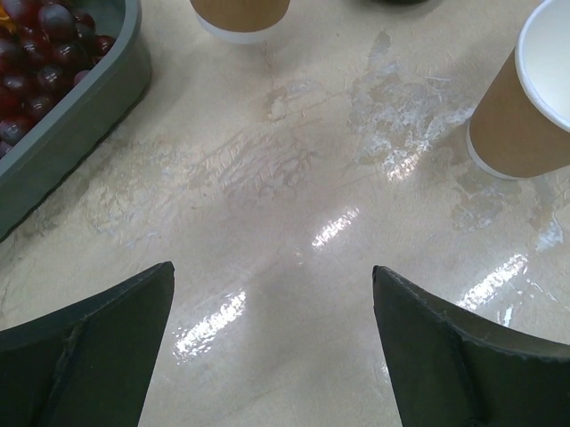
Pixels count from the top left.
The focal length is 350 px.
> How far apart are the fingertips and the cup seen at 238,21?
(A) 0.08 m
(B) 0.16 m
B
